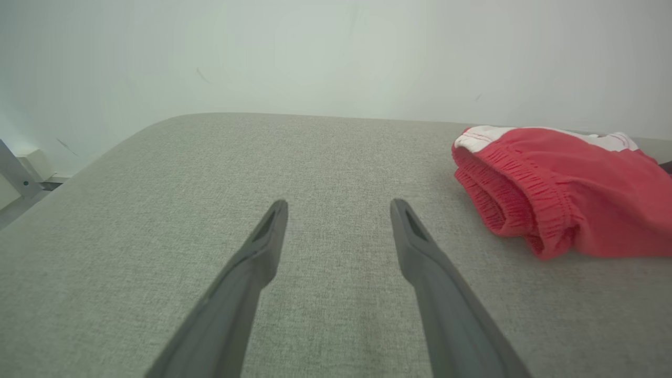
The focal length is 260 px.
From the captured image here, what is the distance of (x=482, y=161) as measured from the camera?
0.201 m

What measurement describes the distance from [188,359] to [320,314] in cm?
11.6

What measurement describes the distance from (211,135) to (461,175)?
314 mm

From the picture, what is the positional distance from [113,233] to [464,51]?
0.601 metres

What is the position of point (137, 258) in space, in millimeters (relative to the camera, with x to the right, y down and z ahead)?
(-152, 45, 188)

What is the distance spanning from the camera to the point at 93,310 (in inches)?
6.24

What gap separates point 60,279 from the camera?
0.575 ft

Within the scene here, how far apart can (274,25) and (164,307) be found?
1.674 ft

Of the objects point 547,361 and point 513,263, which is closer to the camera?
point 547,361

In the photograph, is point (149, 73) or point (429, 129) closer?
point (429, 129)

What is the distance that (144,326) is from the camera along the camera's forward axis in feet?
0.498

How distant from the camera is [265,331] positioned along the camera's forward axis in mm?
152

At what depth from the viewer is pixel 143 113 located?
602 millimetres

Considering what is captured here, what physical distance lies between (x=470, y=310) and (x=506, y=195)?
0.150m

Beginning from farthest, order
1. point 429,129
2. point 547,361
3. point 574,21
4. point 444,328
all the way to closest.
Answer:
point 574,21, point 429,129, point 547,361, point 444,328

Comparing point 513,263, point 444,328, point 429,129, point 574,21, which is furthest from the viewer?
point 574,21

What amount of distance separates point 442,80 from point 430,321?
0.557 metres

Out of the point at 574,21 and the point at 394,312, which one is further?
the point at 574,21

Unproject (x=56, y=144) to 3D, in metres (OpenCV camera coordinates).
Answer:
(-0.790, -0.154, 0.673)

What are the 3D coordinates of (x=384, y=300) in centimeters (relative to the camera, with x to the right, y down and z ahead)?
(3.1, 6.6, 16.4)

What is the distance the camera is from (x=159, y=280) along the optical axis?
175 mm

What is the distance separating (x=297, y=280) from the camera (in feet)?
0.573

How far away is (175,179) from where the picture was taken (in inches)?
10.32
